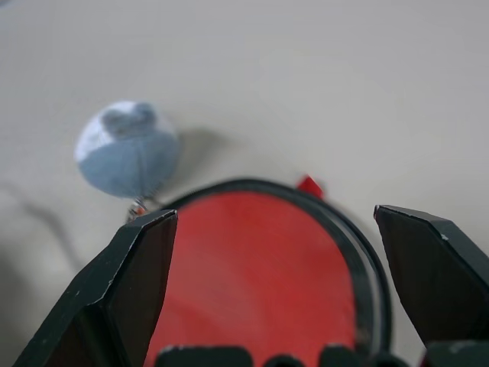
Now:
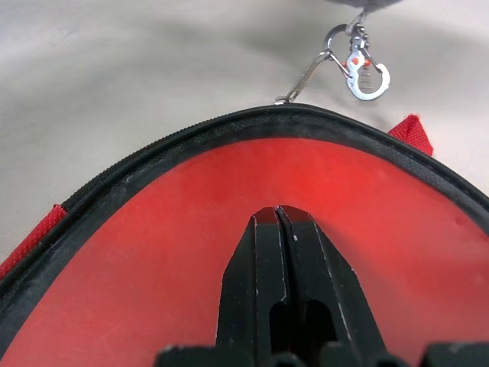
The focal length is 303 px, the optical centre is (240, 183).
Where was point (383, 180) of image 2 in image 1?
[273, 235]
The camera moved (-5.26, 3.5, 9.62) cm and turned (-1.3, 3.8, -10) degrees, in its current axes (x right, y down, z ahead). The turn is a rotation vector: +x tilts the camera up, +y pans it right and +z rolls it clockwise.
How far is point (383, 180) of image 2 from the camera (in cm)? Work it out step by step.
Same point in image 1: (273, 235)
Lens distortion: small
Without the rotation = (273, 235) rotated by (1.3, -3.8, 10) degrees = (244, 231)
Disparity in x = 244 - 383 = -139 px
Pixels from centre = 244 - 240 = 4 px
Depth = (focal length * move right - pixels from centre * move ahead) / disparity = (303 * (-5.26) - 4 * 9.62) / (-139) = (-1593.78 - 38.48) / (-139) = -1632.26 / (-139) = 11.7 cm
